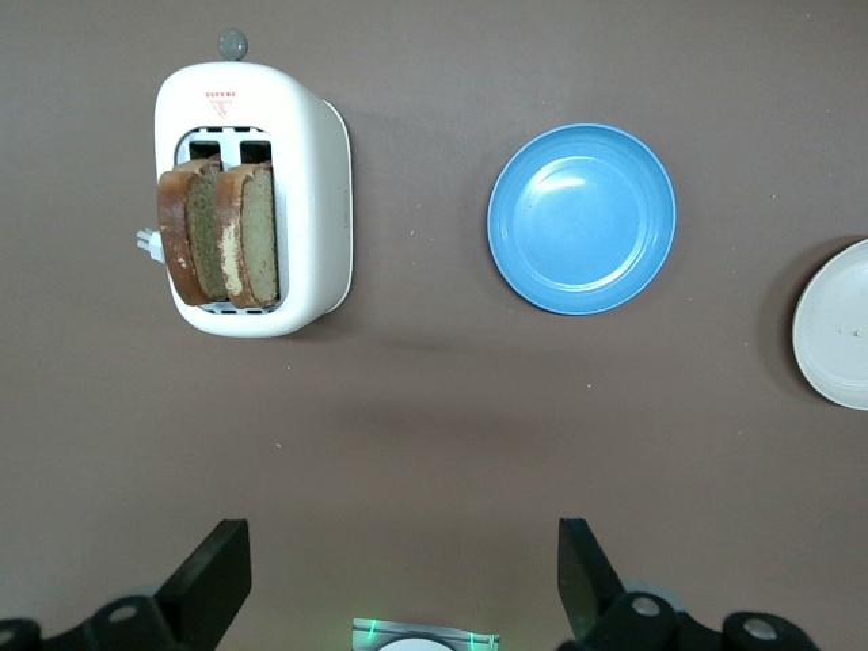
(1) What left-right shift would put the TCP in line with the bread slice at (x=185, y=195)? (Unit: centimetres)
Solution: left by 16.6
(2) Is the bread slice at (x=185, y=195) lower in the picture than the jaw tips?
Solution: no
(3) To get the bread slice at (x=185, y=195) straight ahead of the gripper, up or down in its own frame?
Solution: up
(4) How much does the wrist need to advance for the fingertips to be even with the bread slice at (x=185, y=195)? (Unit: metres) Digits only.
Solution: 0.210
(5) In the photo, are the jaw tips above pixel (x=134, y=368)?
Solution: no
